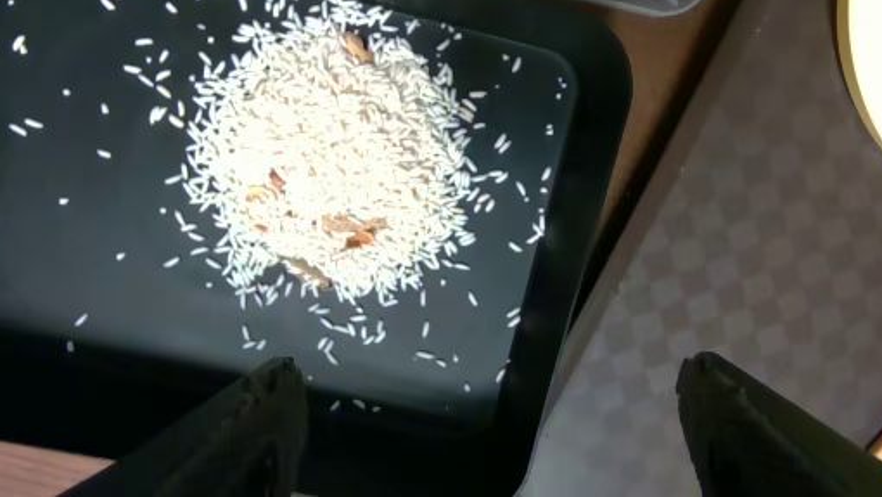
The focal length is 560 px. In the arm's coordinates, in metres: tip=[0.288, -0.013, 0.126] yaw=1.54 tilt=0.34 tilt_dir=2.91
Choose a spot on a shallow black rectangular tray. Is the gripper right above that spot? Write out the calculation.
Shallow black rectangular tray: at (87, 402)
Going straight down, the gripper lands at: (463, 228)
Offset right in the image ≈ -0.148 m
Offset up in the image ≈ -0.069 m
Image right, in the arm's axes = (cos(yaw), sin(yaw)) = (cos(1.54), sin(1.54)) = (0.031, 1.000)
Image up, in the arm's axes = (-sin(yaw), cos(yaw)) = (-1.000, 0.031)
Move = offset right × image right + offset up × image up = -0.148 × (0.031, 1.000) + (-0.069) × (-1.000, 0.031) = (0.064, -0.150) m
New position = tip + move = (0.288, -0.013) + (0.064, -0.150) = (0.352, -0.163) m
Length of the move = √(0.064² + (-0.150)²) = 0.163 m
Lined up (within 0.02 m)? 0.163 ≥ 0.02, so no
